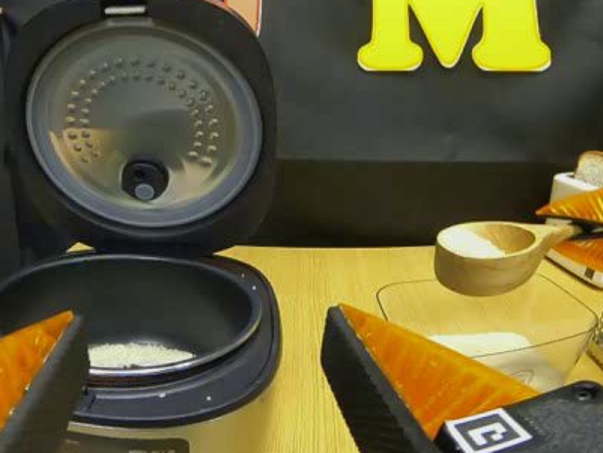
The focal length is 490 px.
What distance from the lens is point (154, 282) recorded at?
376mm

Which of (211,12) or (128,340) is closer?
(211,12)

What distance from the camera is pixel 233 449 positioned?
0.251m

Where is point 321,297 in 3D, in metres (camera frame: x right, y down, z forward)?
(0.029, 0.113, 0.662)

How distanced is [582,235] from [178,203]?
13.10 inches

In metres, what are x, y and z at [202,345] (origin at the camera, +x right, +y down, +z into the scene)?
(-0.073, 0.109, 0.362)

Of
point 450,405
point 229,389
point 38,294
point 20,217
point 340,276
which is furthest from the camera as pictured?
point 20,217

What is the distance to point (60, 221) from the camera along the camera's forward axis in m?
0.375

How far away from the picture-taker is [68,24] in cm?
27.2

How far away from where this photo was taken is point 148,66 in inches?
12.46

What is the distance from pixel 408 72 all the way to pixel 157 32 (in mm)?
550

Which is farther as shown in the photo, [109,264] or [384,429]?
[109,264]

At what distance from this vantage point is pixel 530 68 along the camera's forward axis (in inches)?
27.66

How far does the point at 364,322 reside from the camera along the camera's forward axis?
5.61 inches

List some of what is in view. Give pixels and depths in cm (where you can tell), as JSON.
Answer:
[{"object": "toaster", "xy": [573, 182], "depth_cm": 68.0}, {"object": "rice cooker", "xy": [152, 416], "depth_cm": 20.9}, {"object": "wooden spoon", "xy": [490, 258]}, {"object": "little white rice", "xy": [137, 352], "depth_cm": 35.9}]

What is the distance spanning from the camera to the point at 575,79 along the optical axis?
698 millimetres

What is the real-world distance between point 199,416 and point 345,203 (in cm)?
65.7

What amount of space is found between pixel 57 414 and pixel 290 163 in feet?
2.405
